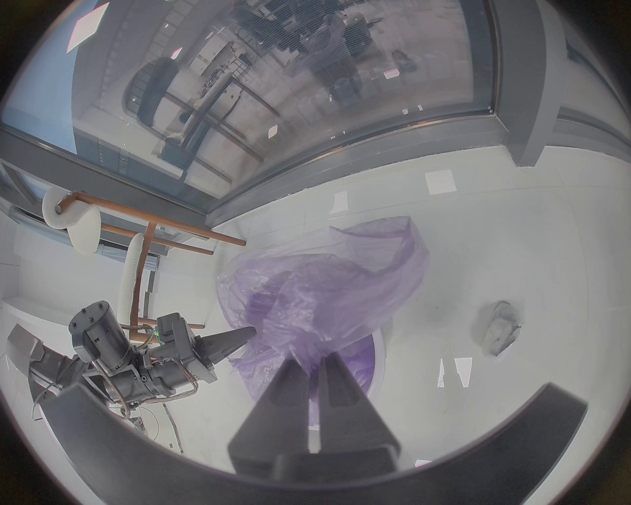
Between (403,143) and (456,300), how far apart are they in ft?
1.339

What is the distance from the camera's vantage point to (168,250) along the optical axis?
1.684m

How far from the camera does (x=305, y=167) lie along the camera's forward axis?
1.809 ft

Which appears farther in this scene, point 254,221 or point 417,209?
point 254,221

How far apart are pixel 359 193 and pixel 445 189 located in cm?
23.5

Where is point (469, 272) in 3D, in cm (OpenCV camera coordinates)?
(32.6, 3.9, 28.1)

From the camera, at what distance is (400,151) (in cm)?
39.3

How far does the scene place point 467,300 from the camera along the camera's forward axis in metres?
0.271

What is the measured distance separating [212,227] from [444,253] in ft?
3.747

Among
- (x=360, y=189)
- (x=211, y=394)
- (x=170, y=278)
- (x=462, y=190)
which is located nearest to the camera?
(x=462, y=190)

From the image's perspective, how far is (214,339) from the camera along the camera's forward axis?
16.2cm

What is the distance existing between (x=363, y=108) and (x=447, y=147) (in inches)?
10.02

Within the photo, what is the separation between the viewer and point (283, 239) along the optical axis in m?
0.592

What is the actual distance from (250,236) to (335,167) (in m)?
0.454

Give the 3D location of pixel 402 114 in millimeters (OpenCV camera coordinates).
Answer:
(247, -393, 361)

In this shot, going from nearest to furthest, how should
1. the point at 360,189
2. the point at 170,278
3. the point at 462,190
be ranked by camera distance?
the point at 462,190, the point at 360,189, the point at 170,278

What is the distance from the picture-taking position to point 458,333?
0.264 metres

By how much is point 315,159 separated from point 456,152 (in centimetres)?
43.9

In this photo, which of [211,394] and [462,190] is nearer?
[462,190]

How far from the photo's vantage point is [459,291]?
0.285m

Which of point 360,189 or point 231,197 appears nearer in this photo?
point 360,189

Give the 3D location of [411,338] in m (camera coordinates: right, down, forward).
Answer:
(0.210, 0.184, 0.315)

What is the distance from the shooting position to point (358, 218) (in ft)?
1.494
